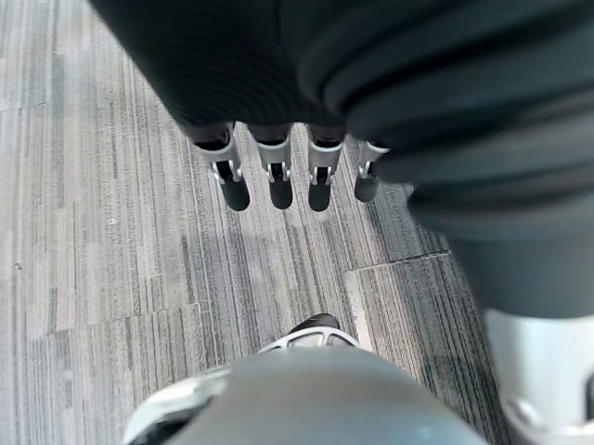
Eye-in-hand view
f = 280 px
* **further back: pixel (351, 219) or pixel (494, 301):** pixel (351, 219)
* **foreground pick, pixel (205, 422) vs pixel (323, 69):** pixel (323, 69)
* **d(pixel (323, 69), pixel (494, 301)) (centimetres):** 7.0
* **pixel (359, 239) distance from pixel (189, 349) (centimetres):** 39.9
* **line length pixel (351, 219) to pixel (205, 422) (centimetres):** 51.1
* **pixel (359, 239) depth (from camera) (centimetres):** 59.0
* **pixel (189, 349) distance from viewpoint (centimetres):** 53.9
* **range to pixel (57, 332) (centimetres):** 53.9
